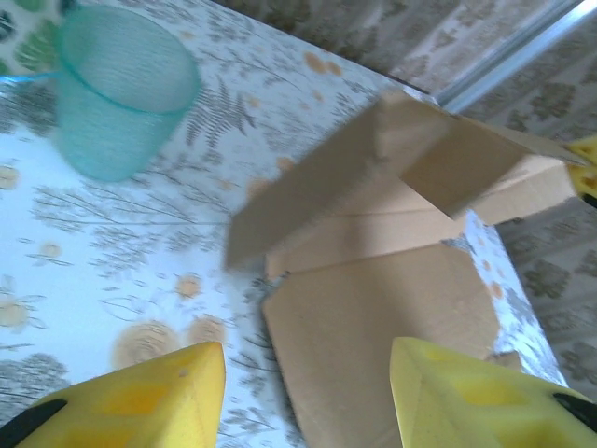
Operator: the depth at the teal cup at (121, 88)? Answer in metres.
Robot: 0.260
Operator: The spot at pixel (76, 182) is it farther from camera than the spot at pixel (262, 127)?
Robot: nope
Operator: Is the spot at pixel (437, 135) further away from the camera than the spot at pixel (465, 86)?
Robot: nope
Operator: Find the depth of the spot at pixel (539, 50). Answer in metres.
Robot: 0.639
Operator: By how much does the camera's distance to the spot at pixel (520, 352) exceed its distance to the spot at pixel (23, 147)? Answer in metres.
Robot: 0.270
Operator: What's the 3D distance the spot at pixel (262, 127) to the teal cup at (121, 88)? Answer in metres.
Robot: 0.160
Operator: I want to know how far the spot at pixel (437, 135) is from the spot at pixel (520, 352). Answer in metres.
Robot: 0.461
